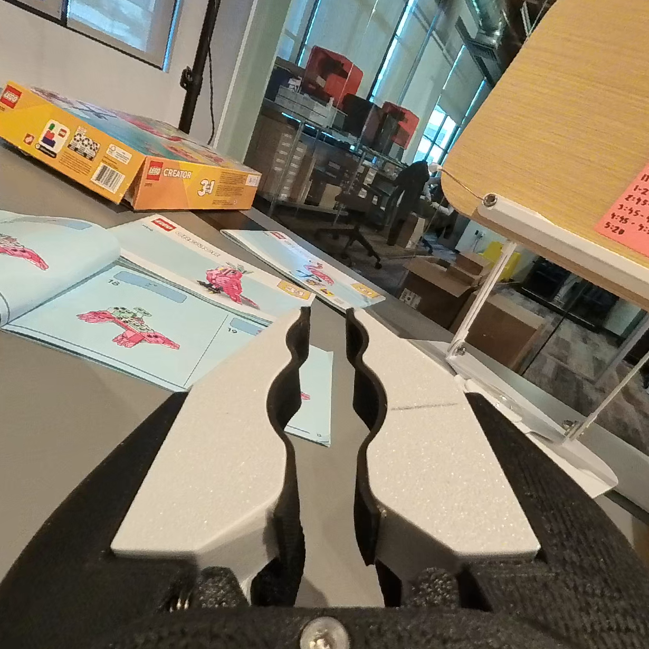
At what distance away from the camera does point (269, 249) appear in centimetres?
55.3

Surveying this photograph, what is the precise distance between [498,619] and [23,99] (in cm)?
61.6

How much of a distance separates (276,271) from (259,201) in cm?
368.1

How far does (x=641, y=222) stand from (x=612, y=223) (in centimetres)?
1.9

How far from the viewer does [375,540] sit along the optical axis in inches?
2.81

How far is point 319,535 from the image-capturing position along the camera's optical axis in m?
0.199

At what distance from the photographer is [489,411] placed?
3.52 inches

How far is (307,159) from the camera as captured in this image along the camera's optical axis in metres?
4.077

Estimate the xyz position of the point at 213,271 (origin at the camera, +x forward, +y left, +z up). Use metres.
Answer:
(0.421, 0.108, 0.050)

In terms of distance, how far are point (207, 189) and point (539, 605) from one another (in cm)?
59.2

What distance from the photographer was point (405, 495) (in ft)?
0.232

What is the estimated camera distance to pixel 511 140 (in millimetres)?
394

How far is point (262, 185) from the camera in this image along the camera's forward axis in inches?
154.06

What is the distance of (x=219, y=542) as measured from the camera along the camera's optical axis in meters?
0.064

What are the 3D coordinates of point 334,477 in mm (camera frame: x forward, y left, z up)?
(238, -6, -88)

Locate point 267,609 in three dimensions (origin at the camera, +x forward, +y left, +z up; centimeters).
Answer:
(5.2, 0.7, -3.6)
